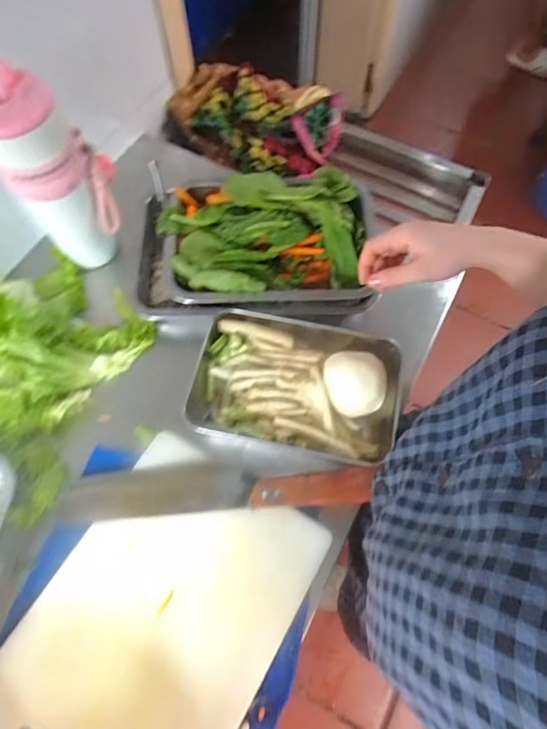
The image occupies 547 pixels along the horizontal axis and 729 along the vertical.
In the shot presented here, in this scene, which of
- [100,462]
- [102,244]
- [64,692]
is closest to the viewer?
[64,692]

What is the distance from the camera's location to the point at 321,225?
0.547m

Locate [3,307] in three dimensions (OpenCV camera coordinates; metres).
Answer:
(-0.316, -0.067, 0.522)

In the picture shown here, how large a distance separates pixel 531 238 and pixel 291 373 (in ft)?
0.880

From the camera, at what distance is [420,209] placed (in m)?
0.740

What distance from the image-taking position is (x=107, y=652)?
1.325ft

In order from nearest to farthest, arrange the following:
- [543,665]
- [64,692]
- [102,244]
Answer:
1. [543,665]
2. [64,692]
3. [102,244]

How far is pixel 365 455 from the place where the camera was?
1.514 ft

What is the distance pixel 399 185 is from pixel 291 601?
660 millimetres

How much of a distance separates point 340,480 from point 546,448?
24.5 centimetres

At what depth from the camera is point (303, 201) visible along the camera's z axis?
0.540m

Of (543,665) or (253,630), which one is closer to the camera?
(543,665)

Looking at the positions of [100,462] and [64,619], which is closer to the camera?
[64,619]

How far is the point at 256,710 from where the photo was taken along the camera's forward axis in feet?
1.288

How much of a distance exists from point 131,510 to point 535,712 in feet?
1.216

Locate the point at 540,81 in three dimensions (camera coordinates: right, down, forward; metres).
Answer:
(1.192, -1.262, 1.914)

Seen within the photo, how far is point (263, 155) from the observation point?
27.68 inches

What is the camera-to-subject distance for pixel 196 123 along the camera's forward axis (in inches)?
26.78

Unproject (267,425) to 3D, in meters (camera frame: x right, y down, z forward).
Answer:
(-0.006, 0.064, 0.470)

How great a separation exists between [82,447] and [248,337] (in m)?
0.223

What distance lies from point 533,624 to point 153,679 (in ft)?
1.160

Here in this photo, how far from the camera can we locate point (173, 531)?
0.442 meters

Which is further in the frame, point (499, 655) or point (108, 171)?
point (108, 171)
